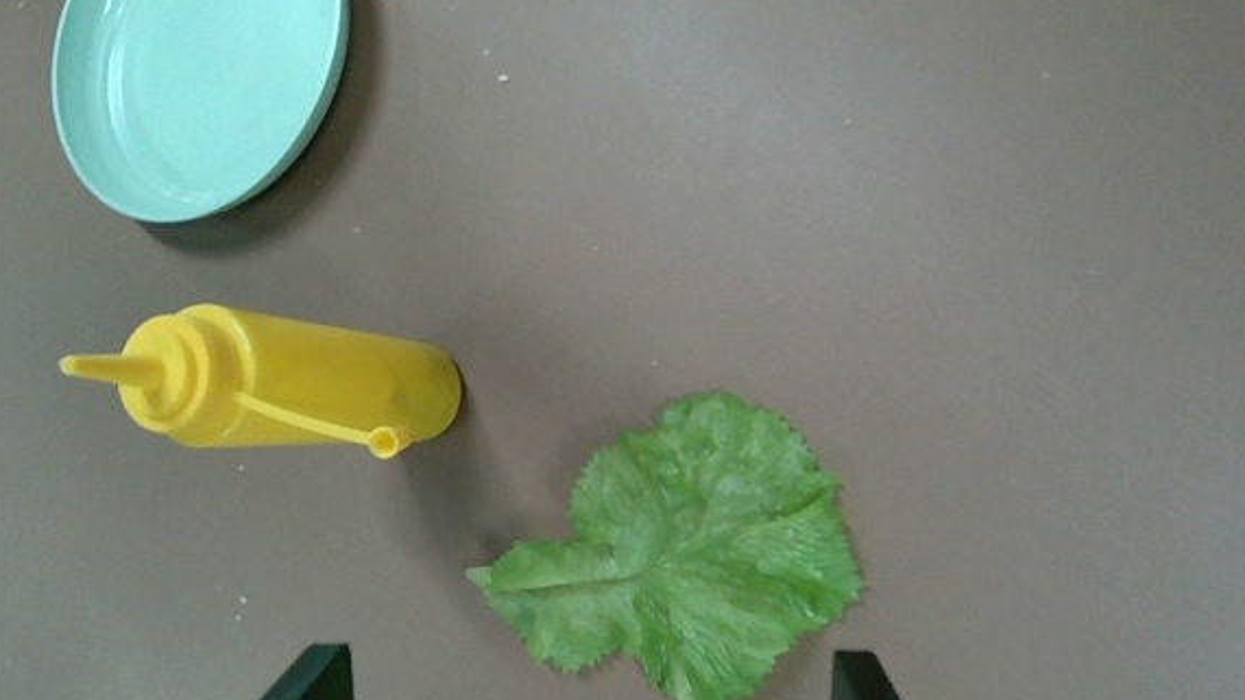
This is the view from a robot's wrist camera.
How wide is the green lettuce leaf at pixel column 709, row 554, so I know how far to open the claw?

approximately 14.0 cm

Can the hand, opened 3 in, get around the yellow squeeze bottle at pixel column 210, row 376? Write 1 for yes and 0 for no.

1

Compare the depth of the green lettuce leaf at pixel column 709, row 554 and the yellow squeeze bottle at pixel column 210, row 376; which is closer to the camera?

the yellow squeeze bottle

